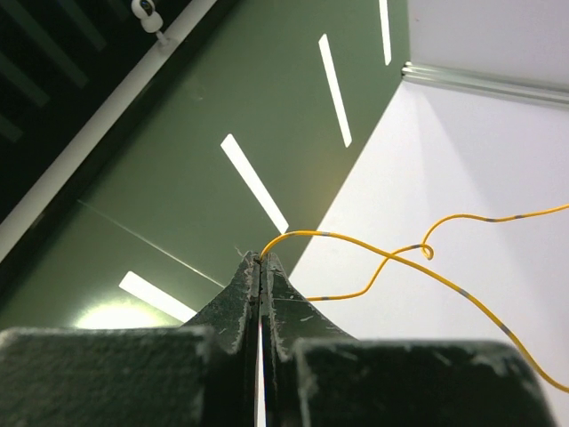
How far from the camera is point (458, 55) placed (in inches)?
33.60

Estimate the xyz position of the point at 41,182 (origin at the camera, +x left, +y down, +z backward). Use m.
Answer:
(0.871, -0.110, -1.318)

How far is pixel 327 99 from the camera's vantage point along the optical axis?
112.9 centimetres

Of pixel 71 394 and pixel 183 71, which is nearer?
pixel 71 394

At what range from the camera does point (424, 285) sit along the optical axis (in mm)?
712

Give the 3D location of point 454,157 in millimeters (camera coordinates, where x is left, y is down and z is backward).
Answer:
(-353, -116, -817)

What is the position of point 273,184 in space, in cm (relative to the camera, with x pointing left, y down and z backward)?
(3.1, -7.8, -104.2)

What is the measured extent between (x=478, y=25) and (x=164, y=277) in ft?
3.015

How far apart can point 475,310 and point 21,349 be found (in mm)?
740

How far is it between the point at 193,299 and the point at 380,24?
998 mm

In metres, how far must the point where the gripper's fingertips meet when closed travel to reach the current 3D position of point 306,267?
0.655

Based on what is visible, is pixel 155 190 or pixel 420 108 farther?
pixel 155 190

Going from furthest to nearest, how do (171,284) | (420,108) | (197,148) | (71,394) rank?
(197,148) → (171,284) → (420,108) → (71,394)

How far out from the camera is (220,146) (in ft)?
3.894

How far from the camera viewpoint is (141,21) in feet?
4.640

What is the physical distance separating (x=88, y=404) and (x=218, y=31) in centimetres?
168.4

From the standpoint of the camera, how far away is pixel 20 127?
4.135 feet

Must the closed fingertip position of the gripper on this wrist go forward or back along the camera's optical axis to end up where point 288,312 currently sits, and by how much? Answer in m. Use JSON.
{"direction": "back", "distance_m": 0.060}

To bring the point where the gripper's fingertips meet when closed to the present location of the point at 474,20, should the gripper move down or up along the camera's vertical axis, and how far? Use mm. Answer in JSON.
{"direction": "up", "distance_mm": 398}

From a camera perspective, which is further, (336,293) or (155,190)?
(155,190)

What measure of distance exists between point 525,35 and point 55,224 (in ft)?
4.524

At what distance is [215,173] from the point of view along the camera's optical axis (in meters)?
1.139

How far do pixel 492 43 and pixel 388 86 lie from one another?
0.947ft

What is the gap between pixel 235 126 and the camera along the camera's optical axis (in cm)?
120.8

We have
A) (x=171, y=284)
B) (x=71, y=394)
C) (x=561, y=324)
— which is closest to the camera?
(x=71, y=394)

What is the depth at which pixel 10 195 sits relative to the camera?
4.227 feet

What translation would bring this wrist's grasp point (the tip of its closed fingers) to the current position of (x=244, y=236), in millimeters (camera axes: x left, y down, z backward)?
(95, 39, -845)
